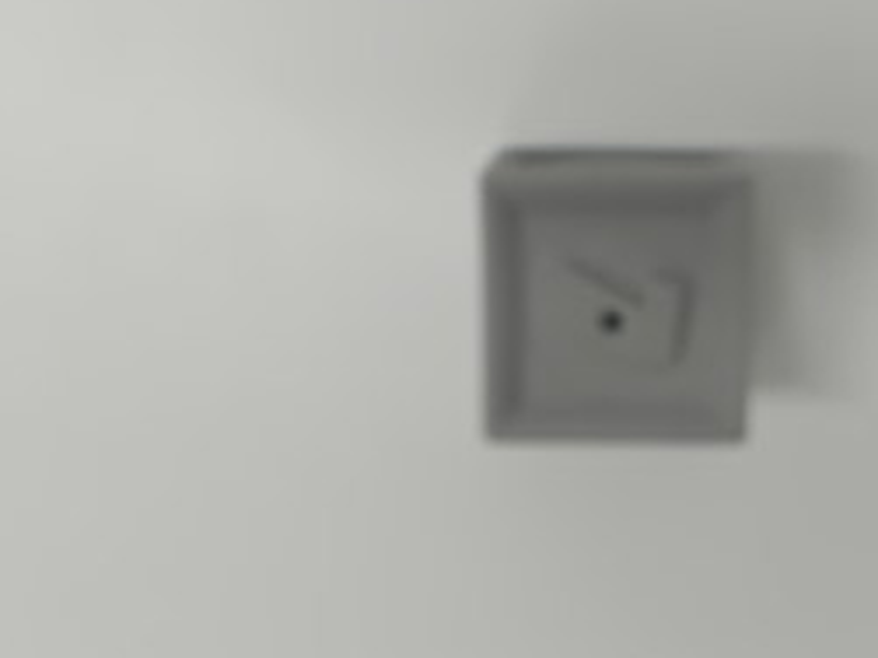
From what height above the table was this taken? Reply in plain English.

The camera is at 40.9 centimeters.

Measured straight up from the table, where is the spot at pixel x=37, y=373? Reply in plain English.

Its height is 0.0 centimeters.

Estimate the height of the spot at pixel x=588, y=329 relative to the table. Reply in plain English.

Its height is 5.2 centimeters.

